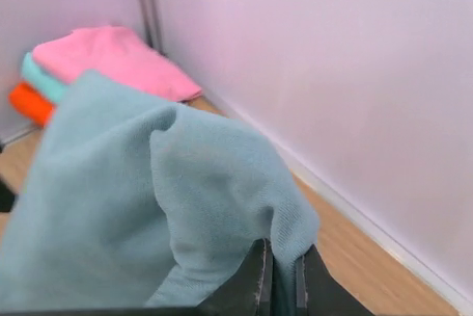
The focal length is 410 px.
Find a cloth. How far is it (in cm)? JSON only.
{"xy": [109, 50], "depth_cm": 77.2}
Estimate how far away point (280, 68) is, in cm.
65.4
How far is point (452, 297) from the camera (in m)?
0.679
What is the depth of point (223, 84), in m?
0.796
